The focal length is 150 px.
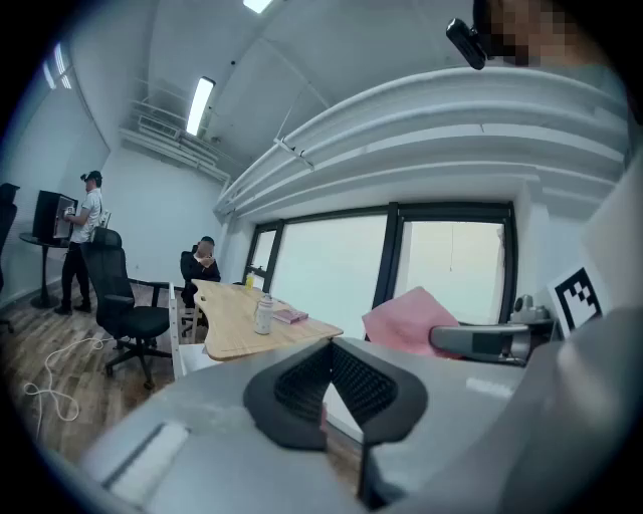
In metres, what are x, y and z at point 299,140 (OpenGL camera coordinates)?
(-0.191, 0.901, -0.948)

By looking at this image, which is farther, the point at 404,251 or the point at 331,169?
the point at 331,169

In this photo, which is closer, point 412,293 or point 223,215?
point 412,293

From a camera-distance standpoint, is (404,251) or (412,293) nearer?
(412,293)

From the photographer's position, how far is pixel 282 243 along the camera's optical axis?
7.250ft

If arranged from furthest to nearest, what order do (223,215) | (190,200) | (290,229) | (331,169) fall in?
(223,215)
(190,200)
(290,229)
(331,169)

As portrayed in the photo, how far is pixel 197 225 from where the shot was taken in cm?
275.5

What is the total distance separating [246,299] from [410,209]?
4.945ft

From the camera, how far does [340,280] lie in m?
1.45

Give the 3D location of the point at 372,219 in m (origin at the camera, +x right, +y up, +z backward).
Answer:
(0.438, 0.386, -1.360)

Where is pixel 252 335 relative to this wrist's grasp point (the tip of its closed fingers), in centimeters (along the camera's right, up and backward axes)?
(-33.8, -28.9, -49.6)

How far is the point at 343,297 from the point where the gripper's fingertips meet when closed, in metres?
1.33

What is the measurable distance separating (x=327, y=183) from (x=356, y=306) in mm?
1199

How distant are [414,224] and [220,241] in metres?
3.48

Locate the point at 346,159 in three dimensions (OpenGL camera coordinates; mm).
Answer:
(168, 827, -1093)

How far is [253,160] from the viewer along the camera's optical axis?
8.861 ft

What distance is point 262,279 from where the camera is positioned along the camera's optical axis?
7.676 ft

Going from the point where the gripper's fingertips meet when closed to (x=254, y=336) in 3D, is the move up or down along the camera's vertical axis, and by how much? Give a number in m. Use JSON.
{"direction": "down", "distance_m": 0.290}

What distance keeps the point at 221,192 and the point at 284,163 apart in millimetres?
2596

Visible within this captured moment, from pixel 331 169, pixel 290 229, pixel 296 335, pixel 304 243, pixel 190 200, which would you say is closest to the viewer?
pixel 296 335

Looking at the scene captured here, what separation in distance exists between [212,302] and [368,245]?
1305 mm

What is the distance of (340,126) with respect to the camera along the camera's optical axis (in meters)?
1.04

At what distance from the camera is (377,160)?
1000mm

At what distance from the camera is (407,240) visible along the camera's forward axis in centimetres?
110.4

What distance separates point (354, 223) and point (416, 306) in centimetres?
138.8

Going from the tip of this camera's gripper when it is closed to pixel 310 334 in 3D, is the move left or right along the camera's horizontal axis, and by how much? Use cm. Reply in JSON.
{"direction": "left", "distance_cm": 8.8}

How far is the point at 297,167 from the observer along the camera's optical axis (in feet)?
4.13
